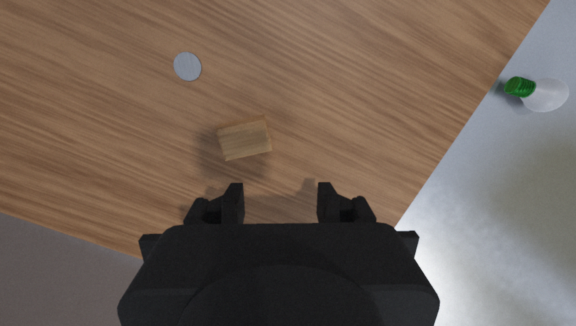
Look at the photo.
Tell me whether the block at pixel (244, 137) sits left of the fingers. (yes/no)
yes
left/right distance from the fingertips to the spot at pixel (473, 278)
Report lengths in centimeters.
For the spot at pixel (473, 278): 17.9 centimeters right.
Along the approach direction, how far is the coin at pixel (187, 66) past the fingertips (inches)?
About 1.5 inches along the axis.
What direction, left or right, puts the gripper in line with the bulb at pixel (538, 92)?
right
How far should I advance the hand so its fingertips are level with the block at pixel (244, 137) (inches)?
0.9 inches forward.
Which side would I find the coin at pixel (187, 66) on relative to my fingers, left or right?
I'm going with left.
